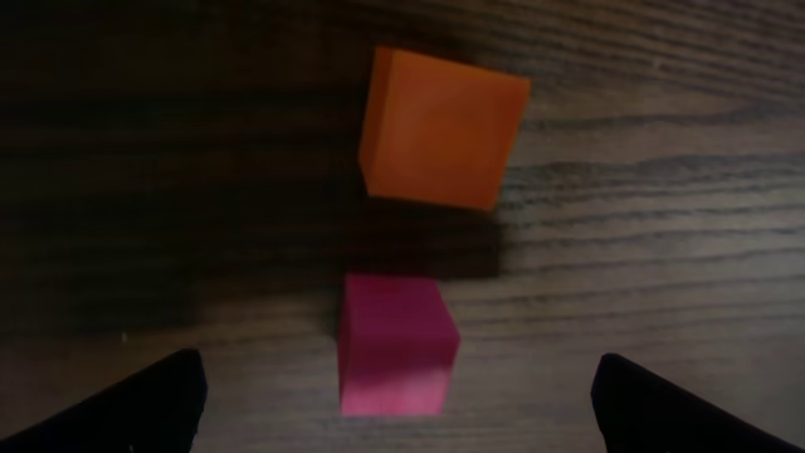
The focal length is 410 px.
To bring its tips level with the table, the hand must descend 2.5 cm.
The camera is 9.7 cm above the table.
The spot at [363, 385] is 2.6 cm above the table.
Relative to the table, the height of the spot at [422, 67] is 2.7 cm.
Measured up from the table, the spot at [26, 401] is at 0.0 cm.
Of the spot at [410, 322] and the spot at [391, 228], the spot at [410, 322] is higher.
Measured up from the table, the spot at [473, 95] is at 2.7 cm.
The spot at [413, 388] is 2.6 cm above the table.
